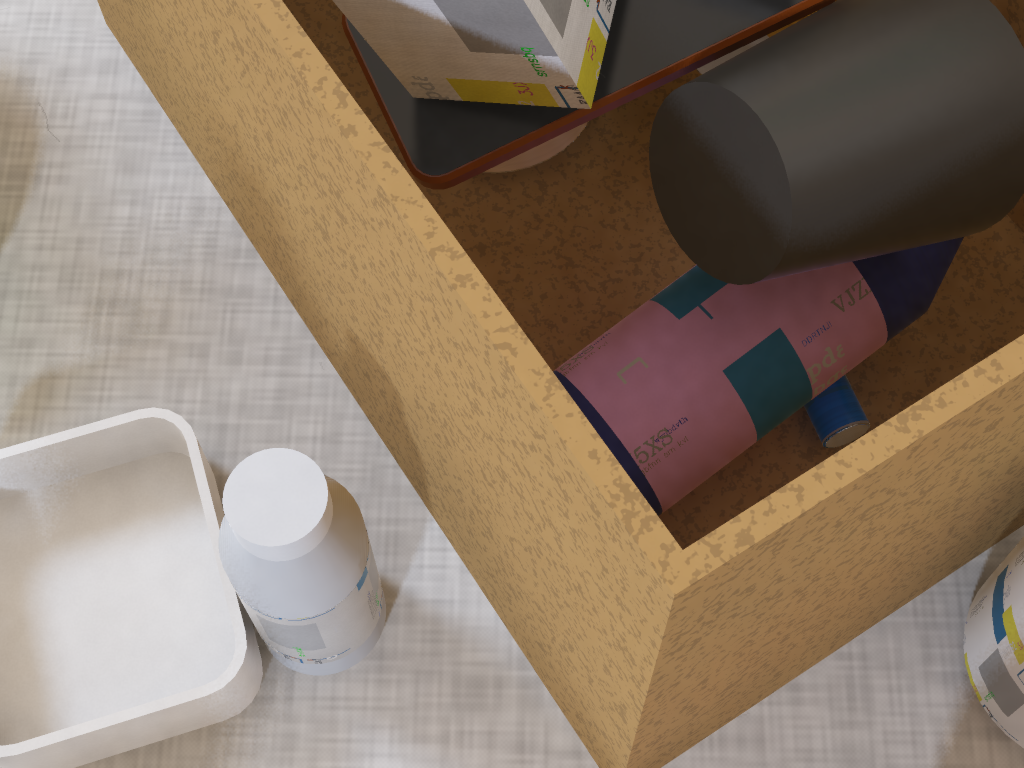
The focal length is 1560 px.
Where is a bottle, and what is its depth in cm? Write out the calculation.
Pixel: (301, 562)
Endpoints: (237, 594), (365, 527)
Size in pixels = √((365 - 237)² + (594 - 527)²) = 144 px
Physical size ≈ 4.3 cm
Distance = focal length × physical size / size in pixels = 1560 × 4.3 / 144 = 46.6 cm
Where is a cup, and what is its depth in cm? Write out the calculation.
Pixel: (845, 139)
Endpoints: (815, 13), (869, 257)
Size in pixels = √((869 - 815)² + (257 - 13)²) = 250 px
Physical size ≈ 7.2 cm
Distance = focal length × physical size / size in pixels = 1560 × 7.2 / 250 = 44.9 cm
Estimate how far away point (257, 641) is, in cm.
54.3
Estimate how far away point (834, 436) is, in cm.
55.6
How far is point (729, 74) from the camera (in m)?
0.431
